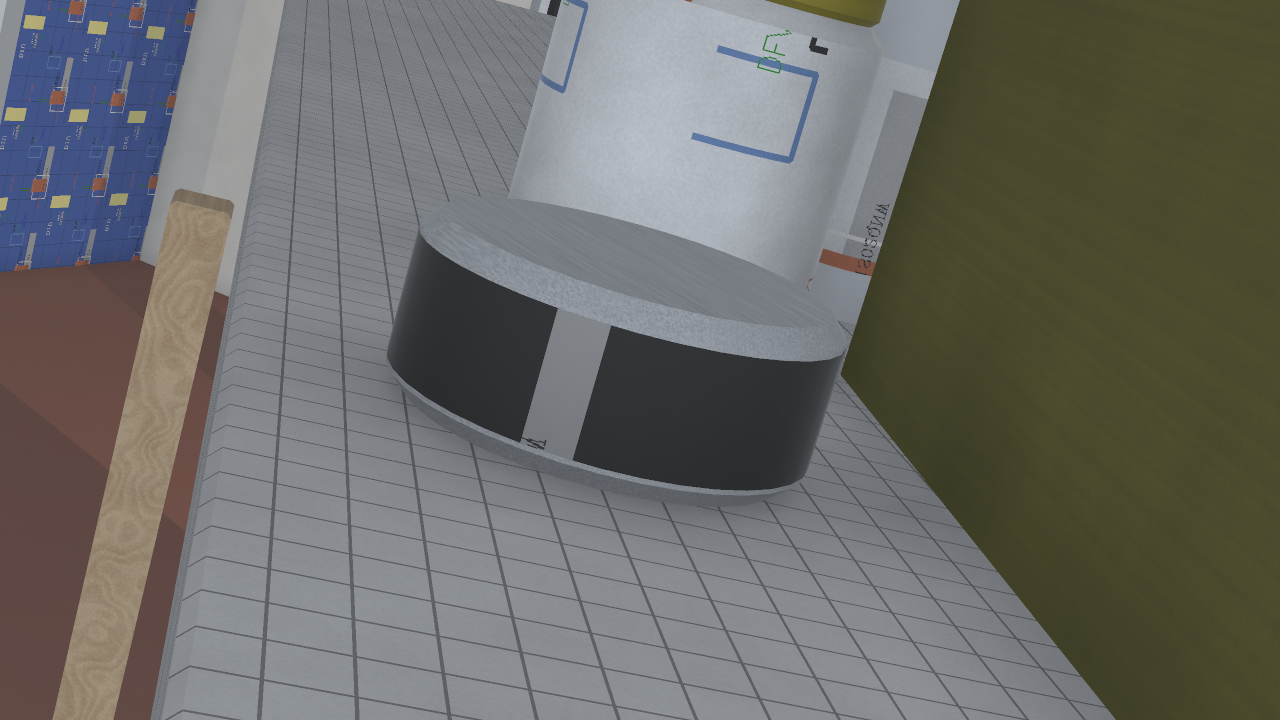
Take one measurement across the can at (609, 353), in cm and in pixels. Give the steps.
Real span ≈ 8.2 cm
Edge pixels: (401, 293), (823, 416)
Span in the image = √((823 − 401)² + (416 − 293)²) = 440 px
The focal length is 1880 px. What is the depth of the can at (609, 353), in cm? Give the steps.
Depth = focal length × real span / span in the image = 1880 × 8.2 / 440 = 35.0 cm
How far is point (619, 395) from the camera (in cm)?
32.4
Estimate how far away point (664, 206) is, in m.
0.46
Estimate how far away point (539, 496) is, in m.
0.32
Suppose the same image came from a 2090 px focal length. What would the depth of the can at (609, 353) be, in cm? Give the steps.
Depth = focal length × real span / span in the image = 2090 × 8.2 / 440 = 39.0 cm
